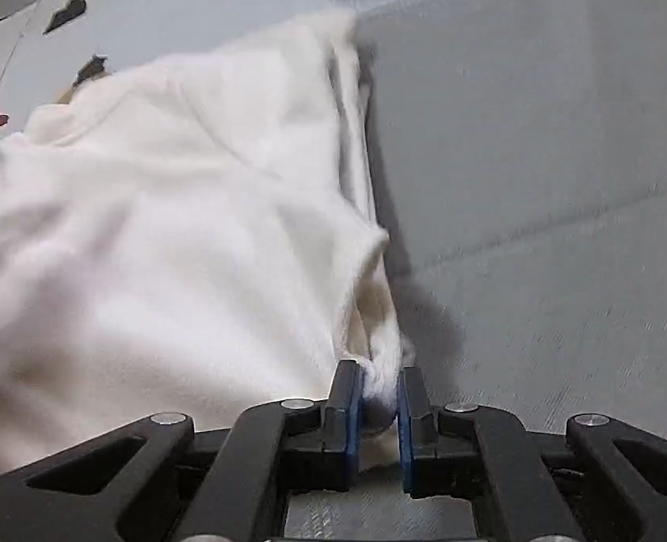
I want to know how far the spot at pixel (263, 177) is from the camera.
It's about 8.3 inches away.
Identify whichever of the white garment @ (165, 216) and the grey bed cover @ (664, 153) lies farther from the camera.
That's the grey bed cover.
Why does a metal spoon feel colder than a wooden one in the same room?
Metal conducts heat away from your hand faster than wood does.
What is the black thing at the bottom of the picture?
A robot gripper
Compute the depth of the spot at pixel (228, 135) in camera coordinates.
The depth is 9.4 inches.
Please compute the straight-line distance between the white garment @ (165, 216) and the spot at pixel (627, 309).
7.1 inches or so.
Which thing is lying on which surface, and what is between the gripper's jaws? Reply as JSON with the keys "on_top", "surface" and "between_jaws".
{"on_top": "cream fabric", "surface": "grey surface", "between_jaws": "edge of the cream fabric"}
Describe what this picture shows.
A black gripper with blue-edged tips is pinching the edge of a cream-coloured piece of fabric lying on a grey surface.
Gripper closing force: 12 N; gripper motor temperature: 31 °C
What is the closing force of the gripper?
The gripper's closing force is 12 N.
